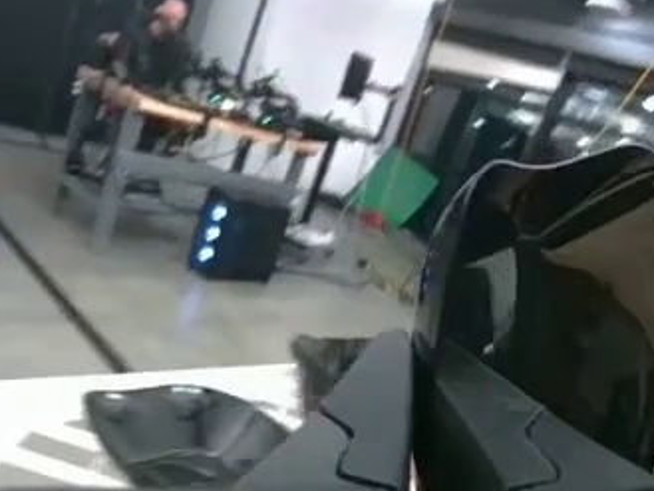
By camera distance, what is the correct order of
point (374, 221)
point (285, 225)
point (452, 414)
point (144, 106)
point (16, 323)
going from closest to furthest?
point (452, 414) < point (16, 323) < point (144, 106) < point (285, 225) < point (374, 221)

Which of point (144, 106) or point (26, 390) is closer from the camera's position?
point (26, 390)

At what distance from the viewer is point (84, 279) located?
2962mm

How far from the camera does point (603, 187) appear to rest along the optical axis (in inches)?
4.57

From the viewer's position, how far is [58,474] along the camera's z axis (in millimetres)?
259

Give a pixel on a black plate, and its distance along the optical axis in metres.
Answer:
(579, 293), 0.119 metres

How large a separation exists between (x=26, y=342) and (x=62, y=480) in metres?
2.236

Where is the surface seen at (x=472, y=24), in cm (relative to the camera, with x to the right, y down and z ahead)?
(105.4, -159.5, 462.8)

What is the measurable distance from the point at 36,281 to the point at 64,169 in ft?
3.671

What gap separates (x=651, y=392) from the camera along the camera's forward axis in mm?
121

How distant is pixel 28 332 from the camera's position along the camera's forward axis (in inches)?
92.00

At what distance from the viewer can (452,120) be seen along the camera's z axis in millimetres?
4753

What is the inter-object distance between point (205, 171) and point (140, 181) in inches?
15.27

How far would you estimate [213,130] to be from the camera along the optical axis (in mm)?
3465

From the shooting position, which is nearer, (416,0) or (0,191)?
(0,191)

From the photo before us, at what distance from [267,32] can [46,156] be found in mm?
1912

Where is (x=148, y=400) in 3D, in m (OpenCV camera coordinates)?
(-0.079, 0.069, 0.287)

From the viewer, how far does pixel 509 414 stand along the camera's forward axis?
7.3 cm
